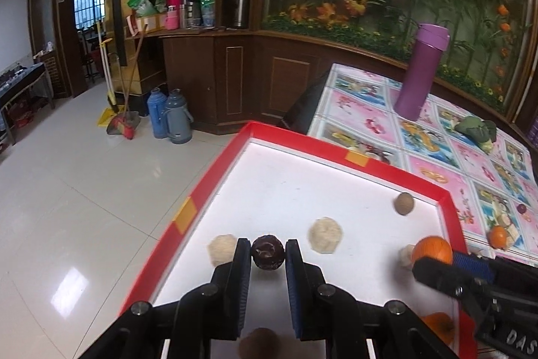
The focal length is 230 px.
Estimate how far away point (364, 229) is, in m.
0.200
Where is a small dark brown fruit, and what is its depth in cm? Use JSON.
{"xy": [268, 253], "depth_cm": 11.6}
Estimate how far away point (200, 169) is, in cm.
137.7
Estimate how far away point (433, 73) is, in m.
0.337
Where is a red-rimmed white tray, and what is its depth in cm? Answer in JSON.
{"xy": [210, 191], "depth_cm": 19.6}
